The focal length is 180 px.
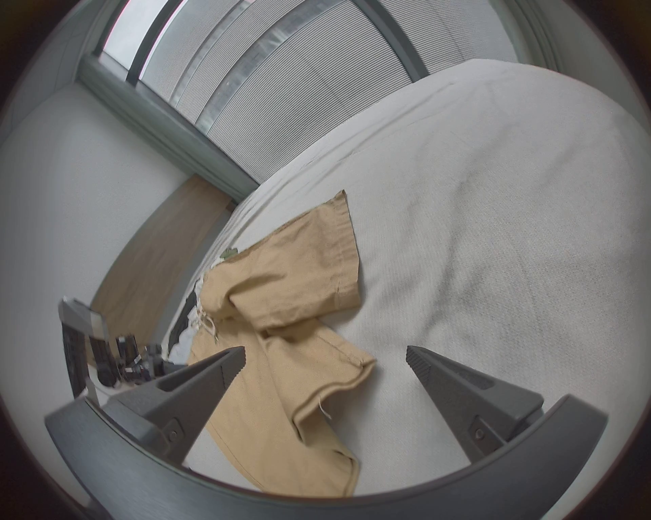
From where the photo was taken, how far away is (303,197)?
0.440 metres

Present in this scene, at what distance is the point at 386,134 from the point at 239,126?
1212 millimetres

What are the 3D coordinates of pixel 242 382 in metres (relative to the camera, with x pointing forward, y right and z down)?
(0.210, -0.120, 0.179)

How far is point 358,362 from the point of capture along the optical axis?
0.125m

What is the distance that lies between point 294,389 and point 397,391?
0.077m

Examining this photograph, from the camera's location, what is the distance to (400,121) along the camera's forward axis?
0.358 metres

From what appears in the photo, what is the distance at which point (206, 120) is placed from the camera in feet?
3.110

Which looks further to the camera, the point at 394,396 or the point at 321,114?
the point at 321,114

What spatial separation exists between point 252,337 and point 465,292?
277 mm

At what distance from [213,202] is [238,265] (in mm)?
1140

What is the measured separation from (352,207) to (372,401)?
0.823 feet

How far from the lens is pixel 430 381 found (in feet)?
0.214

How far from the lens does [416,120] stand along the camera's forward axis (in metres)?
0.309

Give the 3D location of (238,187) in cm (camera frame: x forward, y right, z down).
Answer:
(125.2, -69.0, -57.9)

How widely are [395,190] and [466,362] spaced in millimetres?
217

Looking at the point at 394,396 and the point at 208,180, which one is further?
the point at 208,180

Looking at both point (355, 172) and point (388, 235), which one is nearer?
point (388, 235)

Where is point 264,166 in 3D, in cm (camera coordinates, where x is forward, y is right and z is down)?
(125.3, -47.6, -75.0)

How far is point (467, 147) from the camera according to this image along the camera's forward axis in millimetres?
177

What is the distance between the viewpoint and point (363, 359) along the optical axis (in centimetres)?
12.6

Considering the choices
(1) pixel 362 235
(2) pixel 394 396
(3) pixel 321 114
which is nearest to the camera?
(2) pixel 394 396

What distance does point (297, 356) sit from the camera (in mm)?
154

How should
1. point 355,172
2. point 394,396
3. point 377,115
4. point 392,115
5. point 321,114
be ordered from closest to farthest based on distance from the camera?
point 394,396 → point 355,172 → point 392,115 → point 377,115 → point 321,114
